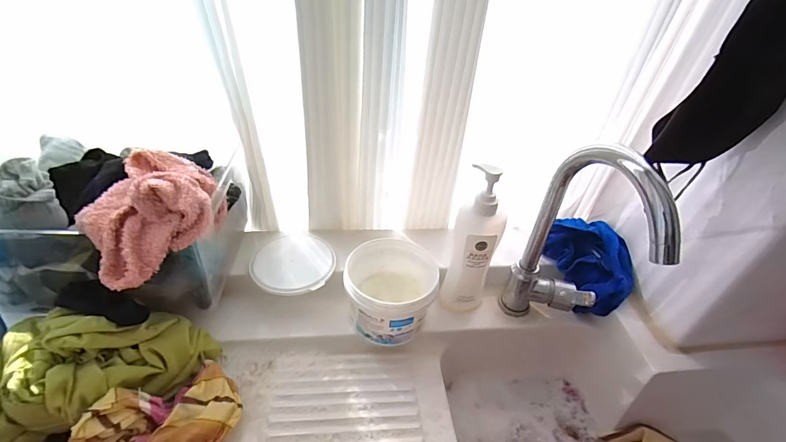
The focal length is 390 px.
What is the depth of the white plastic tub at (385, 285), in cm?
57.4
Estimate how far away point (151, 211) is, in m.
0.403
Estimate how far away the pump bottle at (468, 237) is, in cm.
54.8
